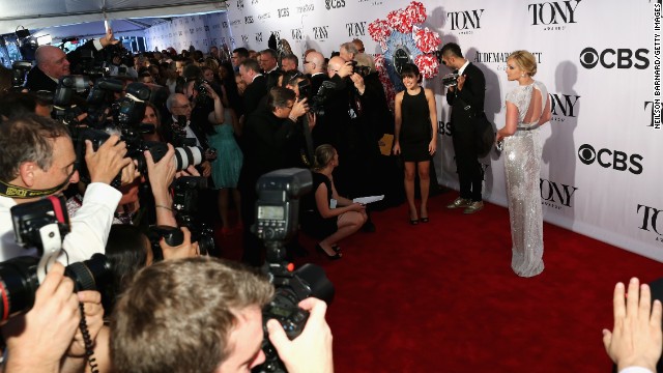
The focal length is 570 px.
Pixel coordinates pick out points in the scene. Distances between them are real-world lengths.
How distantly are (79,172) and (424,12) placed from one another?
13.7ft

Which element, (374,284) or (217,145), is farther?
(217,145)

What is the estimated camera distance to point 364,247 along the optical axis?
4676mm

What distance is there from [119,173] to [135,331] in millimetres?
1338

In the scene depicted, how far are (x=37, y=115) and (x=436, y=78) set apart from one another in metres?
4.65

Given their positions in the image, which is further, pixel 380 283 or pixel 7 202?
pixel 380 283

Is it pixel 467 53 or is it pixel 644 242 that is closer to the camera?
pixel 644 242

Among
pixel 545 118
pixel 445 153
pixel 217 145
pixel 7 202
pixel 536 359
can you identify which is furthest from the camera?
pixel 445 153

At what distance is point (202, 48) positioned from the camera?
48.9 feet

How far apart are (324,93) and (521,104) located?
5.74 feet

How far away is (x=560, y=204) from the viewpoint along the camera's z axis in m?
4.77

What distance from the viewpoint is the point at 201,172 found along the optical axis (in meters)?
4.27

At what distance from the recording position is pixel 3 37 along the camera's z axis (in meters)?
10.7

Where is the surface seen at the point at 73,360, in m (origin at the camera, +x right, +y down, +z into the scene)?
(-0.65, 0.44, 1.43)

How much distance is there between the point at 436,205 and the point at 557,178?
1214 millimetres

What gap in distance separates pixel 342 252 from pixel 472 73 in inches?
76.1

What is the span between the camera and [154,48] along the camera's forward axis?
64.2 feet

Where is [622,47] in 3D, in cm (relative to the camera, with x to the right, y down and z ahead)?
(204, -98, 399)

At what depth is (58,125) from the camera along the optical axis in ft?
6.14

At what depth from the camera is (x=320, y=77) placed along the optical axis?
18.8 feet

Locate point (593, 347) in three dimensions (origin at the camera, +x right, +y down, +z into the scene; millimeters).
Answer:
(1400, 862, 3037)

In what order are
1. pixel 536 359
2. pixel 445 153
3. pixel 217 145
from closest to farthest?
pixel 536 359 < pixel 217 145 < pixel 445 153

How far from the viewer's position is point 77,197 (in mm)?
2799
